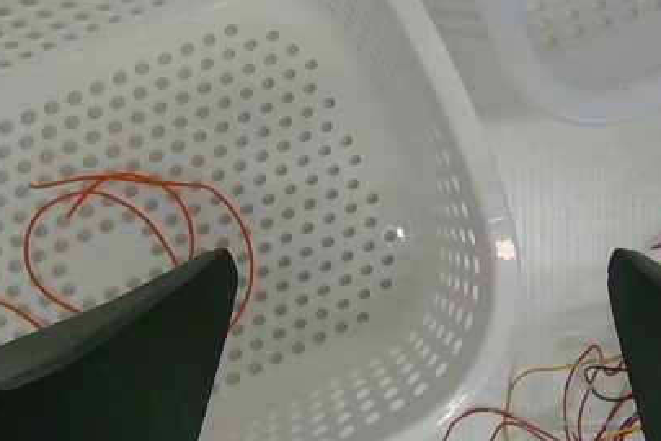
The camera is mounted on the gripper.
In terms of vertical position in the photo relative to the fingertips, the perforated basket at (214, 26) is further up.
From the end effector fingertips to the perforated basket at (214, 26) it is 0.224 m.
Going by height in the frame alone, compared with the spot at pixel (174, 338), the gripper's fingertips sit higher.
